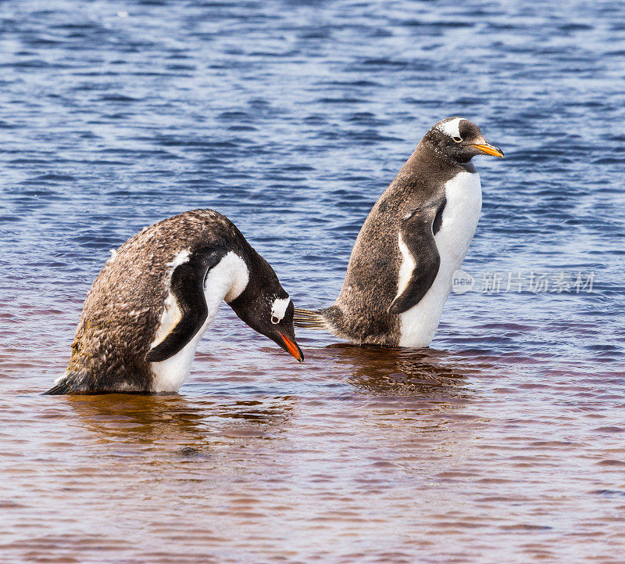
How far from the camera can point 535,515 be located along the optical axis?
35.1 feet

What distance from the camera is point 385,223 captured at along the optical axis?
1681 cm

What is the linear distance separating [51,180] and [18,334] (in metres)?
10.3

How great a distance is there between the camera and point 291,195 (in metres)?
25.9

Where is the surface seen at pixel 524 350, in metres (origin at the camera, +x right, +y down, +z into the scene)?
(1.56, 0.51, 16.58)

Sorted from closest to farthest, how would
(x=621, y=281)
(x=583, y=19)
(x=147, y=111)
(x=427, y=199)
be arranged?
(x=427, y=199), (x=621, y=281), (x=147, y=111), (x=583, y=19)

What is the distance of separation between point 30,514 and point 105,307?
315 cm

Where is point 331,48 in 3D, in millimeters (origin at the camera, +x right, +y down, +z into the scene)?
(363, -4436, 42750)

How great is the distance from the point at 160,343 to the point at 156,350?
1.7 inches

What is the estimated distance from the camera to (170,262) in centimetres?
1322

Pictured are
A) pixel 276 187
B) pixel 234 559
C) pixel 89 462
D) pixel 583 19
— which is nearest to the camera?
pixel 234 559

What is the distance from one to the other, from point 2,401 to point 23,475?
2200mm

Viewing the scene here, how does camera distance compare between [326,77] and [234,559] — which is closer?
[234,559]

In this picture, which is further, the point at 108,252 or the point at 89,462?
the point at 108,252

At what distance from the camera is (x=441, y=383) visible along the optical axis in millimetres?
15094

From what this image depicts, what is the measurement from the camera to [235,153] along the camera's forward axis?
1164 inches

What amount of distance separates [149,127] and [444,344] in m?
15.2

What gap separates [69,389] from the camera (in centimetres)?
1354

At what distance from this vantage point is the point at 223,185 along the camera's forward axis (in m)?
26.6

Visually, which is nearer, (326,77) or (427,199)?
(427,199)

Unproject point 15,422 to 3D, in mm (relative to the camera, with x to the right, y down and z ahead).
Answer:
(-1681, 795, 12727)

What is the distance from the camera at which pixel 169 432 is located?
41.6ft

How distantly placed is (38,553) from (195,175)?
17.9 meters
